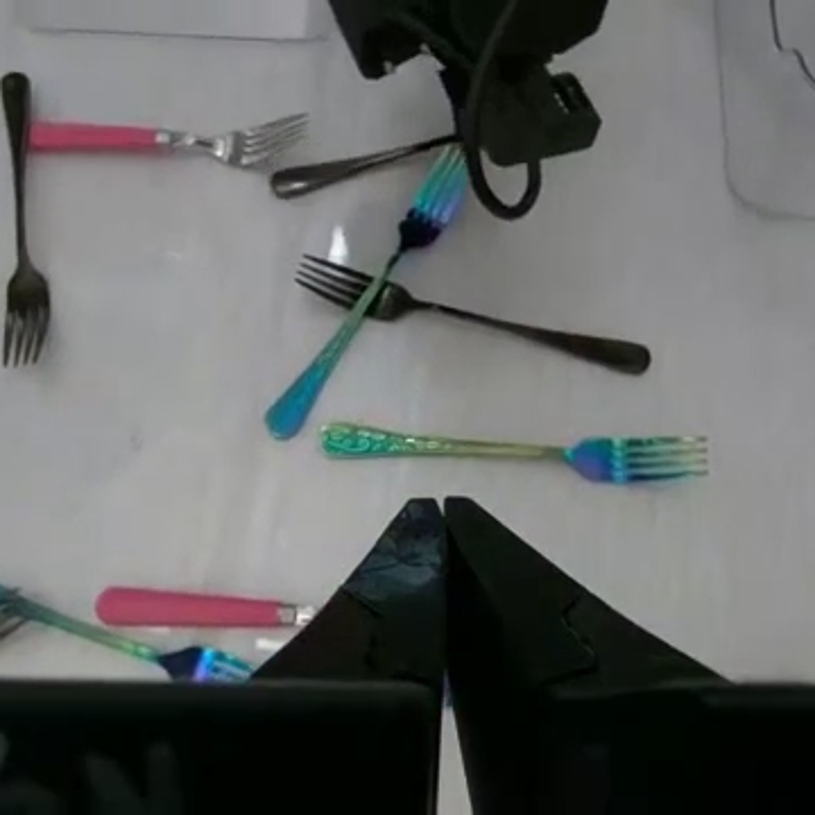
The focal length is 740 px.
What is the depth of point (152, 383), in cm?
42.5
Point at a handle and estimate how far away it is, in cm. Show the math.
Pixel: (57, 136)
Edges: (30, 136), (159, 136)
Span in pixels = 159 − 30 = 129 px
Physical span ≈ 8.5 cm
Distance = focal length × physical span / span in pixels = 740 × 8.5 / 129 = 48.8 cm
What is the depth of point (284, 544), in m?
0.396
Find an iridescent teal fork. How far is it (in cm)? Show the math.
Pixel: (662, 456)
Edges: (324, 447), (706, 462)
Span in pixels = √((706 − 324)² + (462 − 447)²) = 382 px
Physical span ≈ 21.2 cm
Distance = focal length × physical span / span in pixels = 740 × 21.2 / 382 = 41.1 cm
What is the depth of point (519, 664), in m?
0.063
